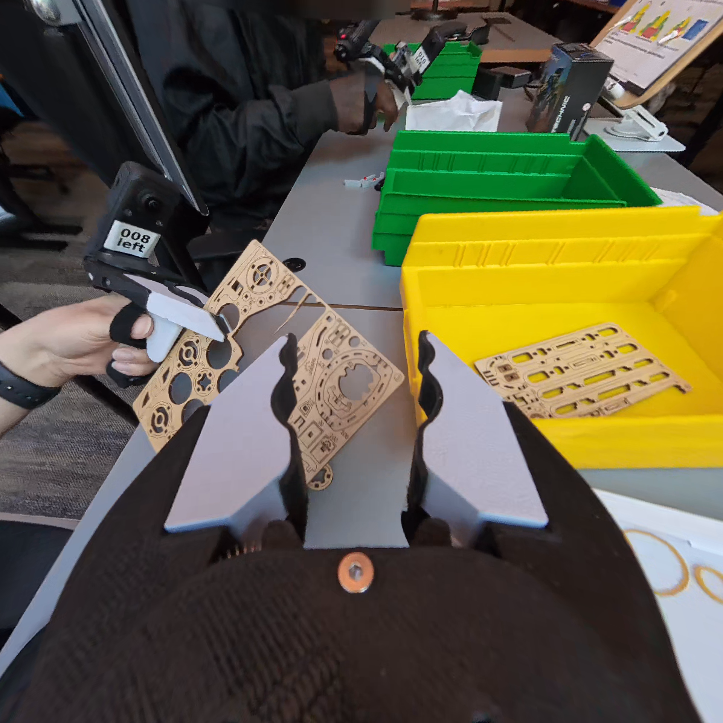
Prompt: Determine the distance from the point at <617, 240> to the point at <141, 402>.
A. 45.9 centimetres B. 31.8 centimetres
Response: A. 45.9 centimetres

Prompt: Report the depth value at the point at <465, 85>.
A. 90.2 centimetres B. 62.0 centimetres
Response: A. 90.2 centimetres

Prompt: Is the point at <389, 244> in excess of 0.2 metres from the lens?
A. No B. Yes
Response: B. Yes

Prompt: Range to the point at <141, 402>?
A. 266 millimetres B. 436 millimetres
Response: A. 266 millimetres

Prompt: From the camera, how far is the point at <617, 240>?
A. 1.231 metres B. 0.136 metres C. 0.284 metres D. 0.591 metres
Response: C. 0.284 metres

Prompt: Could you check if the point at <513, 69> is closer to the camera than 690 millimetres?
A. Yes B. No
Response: B. No

